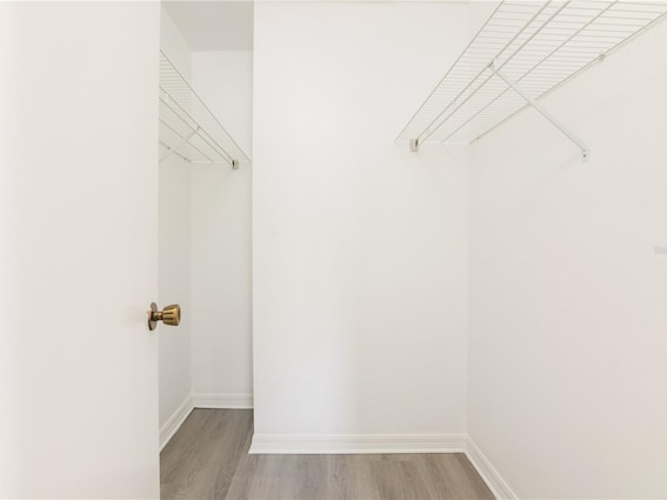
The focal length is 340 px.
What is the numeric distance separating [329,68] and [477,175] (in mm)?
999

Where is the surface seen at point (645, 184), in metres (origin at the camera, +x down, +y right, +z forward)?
(-0.17, 0.82, 0.93)

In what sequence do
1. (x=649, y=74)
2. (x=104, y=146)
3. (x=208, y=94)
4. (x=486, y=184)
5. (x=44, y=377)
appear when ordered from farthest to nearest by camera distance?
(x=208, y=94) > (x=486, y=184) > (x=649, y=74) > (x=104, y=146) > (x=44, y=377)

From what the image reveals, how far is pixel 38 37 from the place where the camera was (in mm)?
403

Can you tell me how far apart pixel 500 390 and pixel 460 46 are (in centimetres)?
181

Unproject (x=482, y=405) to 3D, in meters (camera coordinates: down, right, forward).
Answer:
(0.80, 0.76, 1.77)

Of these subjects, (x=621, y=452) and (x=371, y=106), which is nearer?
(x=621, y=452)

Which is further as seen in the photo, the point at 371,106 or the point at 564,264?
the point at 371,106

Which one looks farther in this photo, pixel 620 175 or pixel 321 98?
pixel 321 98

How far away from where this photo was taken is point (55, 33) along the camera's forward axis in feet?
1.42

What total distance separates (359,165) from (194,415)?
198cm

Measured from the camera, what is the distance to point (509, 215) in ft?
5.04

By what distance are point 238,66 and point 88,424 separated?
97.7 inches

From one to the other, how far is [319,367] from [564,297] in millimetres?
1228

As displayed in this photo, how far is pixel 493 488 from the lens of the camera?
1625 millimetres

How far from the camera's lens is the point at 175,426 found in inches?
82.7

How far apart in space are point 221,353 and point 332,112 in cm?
179

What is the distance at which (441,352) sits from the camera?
1941mm

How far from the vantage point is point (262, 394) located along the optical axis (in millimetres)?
1885

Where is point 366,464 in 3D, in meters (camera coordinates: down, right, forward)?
(1.13, 0.17, 1.79)

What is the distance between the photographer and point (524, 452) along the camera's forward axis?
1.43 meters

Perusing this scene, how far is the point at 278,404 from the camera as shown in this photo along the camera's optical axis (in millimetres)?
1890

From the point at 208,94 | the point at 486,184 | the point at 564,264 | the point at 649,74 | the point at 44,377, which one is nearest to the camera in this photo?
the point at 44,377
